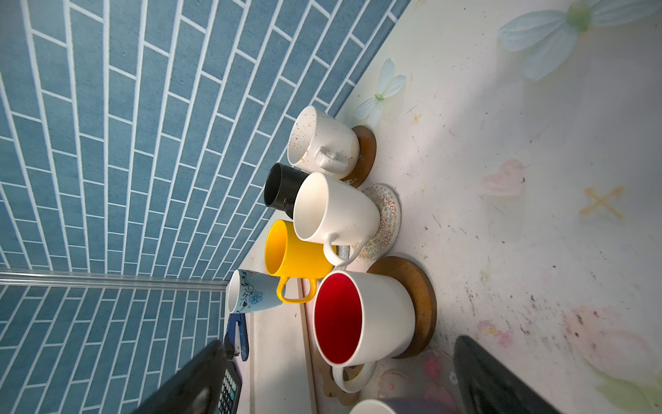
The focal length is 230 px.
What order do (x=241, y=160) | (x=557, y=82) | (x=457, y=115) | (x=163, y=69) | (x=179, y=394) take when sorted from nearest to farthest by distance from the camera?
(x=179, y=394), (x=557, y=82), (x=457, y=115), (x=163, y=69), (x=241, y=160)

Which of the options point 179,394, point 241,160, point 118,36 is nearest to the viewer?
point 179,394

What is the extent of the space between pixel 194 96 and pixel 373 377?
540mm

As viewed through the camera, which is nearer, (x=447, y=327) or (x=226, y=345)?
(x=447, y=327)

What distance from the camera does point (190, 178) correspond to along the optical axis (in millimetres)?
585

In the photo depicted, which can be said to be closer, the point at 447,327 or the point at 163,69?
the point at 447,327

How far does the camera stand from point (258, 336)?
601 mm

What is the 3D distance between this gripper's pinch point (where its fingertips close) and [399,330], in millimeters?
158

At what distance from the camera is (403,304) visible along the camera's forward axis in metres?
0.243

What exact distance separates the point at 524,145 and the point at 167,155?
2.101 ft

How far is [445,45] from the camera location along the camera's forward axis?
31.1cm

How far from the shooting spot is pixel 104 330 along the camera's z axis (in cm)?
73.7

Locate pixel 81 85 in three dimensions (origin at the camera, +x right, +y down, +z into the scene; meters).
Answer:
(-0.435, -0.210, 0.398)

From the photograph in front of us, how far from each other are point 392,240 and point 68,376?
3.183ft

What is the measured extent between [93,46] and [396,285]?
0.559 meters

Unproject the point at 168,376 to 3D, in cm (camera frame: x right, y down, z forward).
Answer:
(-55.2, 48.9, 75.7)

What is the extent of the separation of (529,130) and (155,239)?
913 mm

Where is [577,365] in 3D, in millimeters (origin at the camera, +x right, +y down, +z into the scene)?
(169, 98, 163)

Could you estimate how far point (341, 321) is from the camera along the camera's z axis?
0.282m

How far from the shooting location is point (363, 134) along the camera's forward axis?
0.394 meters

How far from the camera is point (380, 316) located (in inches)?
8.50

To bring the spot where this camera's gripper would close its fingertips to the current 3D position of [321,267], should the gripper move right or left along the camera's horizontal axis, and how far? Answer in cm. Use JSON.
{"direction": "left", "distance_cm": 2.4}

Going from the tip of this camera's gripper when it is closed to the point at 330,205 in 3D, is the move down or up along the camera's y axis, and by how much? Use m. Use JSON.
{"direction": "up", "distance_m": 0.061}

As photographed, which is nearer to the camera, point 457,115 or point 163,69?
point 457,115

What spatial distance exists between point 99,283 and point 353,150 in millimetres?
980

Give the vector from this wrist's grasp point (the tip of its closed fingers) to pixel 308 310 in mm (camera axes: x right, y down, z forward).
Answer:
(-53, 118, 351)

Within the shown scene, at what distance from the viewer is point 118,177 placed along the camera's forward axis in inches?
21.23
